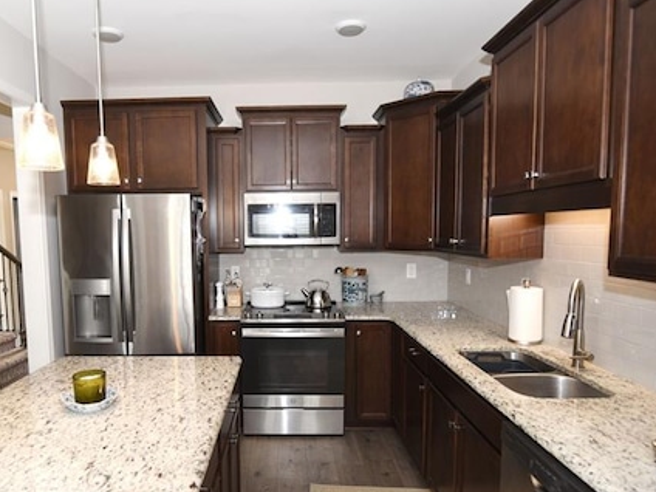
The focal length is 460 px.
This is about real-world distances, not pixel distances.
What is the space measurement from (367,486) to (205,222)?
6.73 ft

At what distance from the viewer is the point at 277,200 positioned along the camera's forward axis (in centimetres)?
353

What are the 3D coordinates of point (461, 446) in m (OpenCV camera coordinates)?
(0.59, 0.90, 2.10)

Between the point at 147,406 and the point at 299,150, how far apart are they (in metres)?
2.44

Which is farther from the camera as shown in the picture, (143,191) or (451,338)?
(143,191)

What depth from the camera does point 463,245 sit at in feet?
9.28

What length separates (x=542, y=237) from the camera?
8.51 ft

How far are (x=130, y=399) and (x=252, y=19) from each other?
212 cm

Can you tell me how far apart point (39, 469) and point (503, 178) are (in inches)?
84.6

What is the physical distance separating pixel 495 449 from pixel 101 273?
2.51 m

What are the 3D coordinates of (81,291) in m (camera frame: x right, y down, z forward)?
(-1.68, 0.31, 2.92)

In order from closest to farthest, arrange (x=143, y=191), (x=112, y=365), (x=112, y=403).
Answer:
(x=112, y=403)
(x=112, y=365)
(x=143, y=191)

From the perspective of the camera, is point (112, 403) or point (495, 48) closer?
point (112, 403)

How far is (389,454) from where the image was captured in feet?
10.4

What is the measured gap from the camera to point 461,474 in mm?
2118

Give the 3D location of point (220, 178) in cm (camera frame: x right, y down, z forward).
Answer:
(-85, -52, 352)

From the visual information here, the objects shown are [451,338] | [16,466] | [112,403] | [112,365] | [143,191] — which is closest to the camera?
[16,466]

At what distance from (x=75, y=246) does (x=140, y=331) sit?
72cm

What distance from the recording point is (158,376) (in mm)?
1866

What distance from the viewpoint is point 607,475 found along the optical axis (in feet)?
4.00

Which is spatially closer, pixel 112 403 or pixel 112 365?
pixel 112 403

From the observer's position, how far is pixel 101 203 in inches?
114

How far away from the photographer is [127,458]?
1146mm
